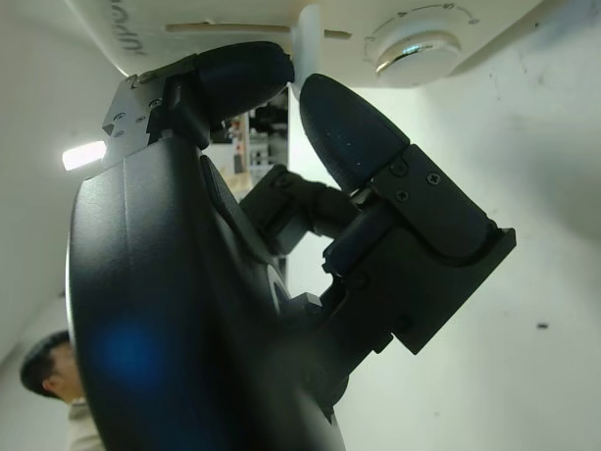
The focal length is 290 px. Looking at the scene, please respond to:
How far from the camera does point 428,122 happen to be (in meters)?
0.183

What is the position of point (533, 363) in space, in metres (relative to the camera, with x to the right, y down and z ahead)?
(0.108, 0.064, 0.138)

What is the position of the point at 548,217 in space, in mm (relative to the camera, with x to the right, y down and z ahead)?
(105, -4, 125)

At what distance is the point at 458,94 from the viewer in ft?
0.525

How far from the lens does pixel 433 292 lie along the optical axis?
54 mm

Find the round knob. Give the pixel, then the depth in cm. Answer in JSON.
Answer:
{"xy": [418, 53], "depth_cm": 11.0}

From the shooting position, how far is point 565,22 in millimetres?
108

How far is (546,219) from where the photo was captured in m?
0.126

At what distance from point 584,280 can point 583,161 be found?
1.81 inches

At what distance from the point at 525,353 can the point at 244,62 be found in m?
0.172

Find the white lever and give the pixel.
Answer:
(308,47)

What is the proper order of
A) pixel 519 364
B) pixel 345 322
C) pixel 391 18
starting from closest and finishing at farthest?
pixel 345 322
pixel 391 18
pixel 519 364

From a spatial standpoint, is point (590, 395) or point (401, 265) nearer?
point (401, 265)

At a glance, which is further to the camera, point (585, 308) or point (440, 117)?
point (440, 117)

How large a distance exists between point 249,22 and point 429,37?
0.072 m

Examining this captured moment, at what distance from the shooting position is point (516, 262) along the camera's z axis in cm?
14.1

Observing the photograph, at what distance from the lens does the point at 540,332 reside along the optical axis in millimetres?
134

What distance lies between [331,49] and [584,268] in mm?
133

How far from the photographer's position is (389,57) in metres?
0.115
